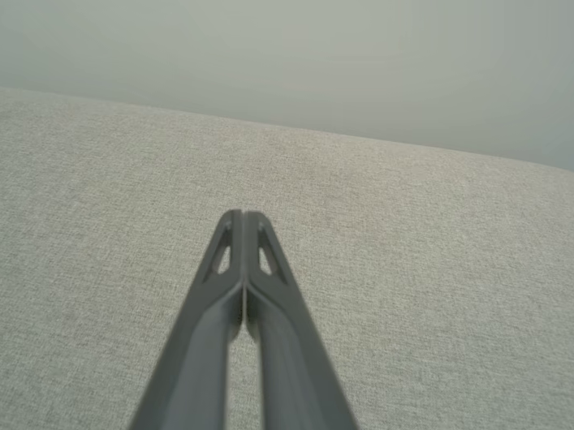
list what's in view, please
grey gripper fingers, a speckled pale surface, a plain pale backdrop

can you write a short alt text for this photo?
a grey two-fingered gripper reaches over a plain, pale textured surface with a smooth pale backdrop behind it.

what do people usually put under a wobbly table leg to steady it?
a folded bit of paper or card

Work out whether the spot at pixel x=82, y=183 or the spot at pixel x=98, y=20 is the more distant one.
the spot at pixel x=98, y=20

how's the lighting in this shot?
soft and fairly even, a bit dim

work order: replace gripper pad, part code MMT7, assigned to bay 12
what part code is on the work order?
the part code on the work order is MMT7.

